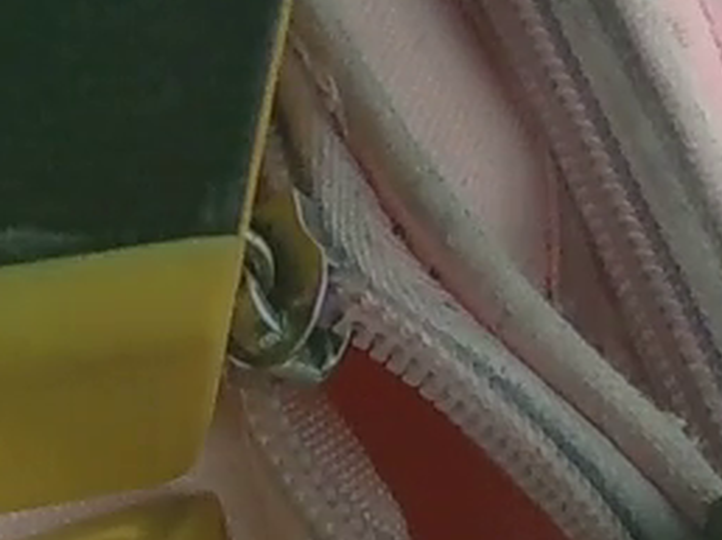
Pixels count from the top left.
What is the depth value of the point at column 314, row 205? About 81 mm
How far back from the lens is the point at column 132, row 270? About 45 mm
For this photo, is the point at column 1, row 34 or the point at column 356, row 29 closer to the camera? The point at column 1, row 34
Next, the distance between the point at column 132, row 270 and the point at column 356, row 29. About 52 mm
